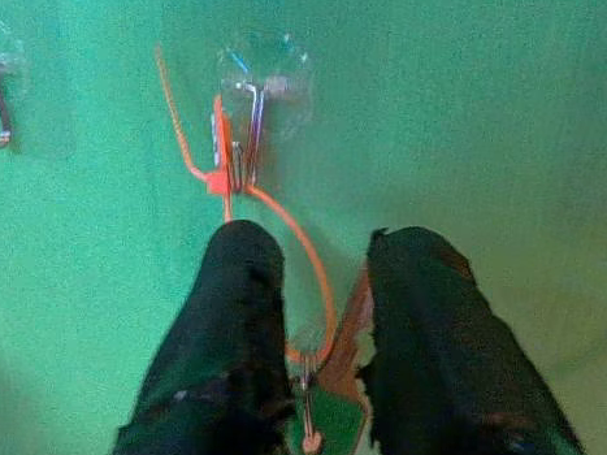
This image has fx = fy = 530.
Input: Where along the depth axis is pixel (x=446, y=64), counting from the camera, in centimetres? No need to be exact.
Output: 10 cm
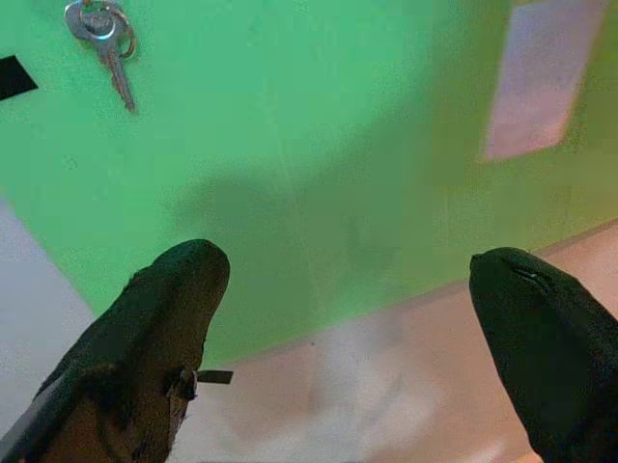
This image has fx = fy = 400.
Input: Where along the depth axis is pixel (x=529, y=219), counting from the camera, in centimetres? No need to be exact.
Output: 33 cm
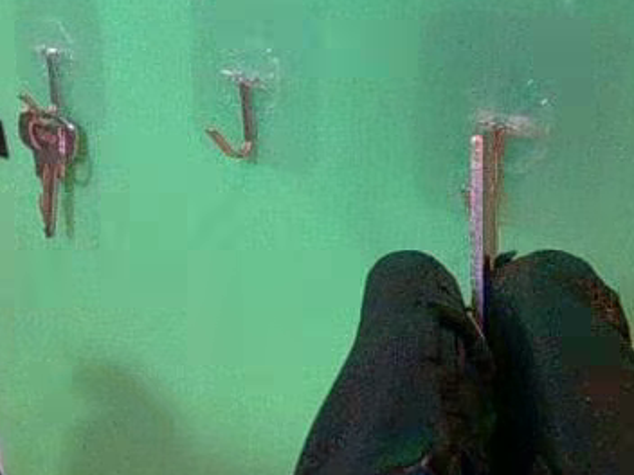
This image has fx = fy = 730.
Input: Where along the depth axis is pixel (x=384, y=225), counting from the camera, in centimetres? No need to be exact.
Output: 20 cm
